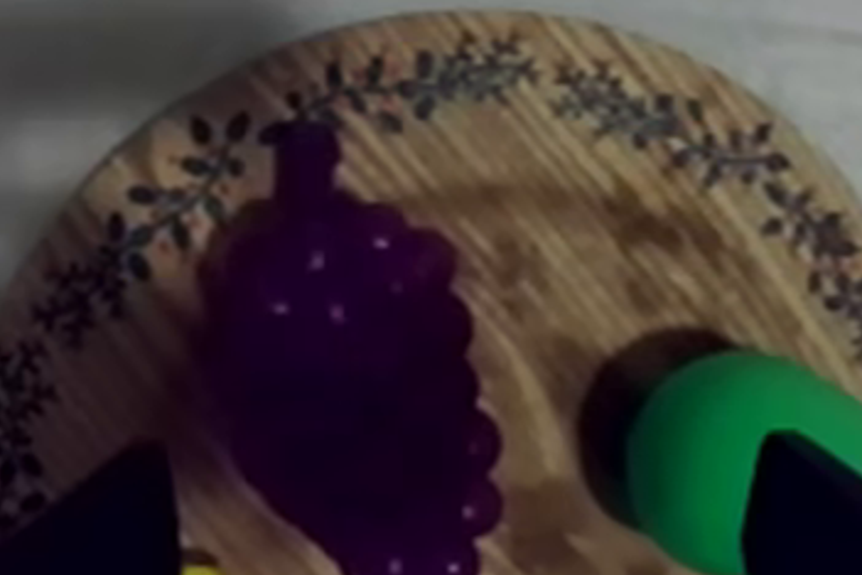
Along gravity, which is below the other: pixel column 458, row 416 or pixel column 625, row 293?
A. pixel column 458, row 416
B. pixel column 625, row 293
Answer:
B
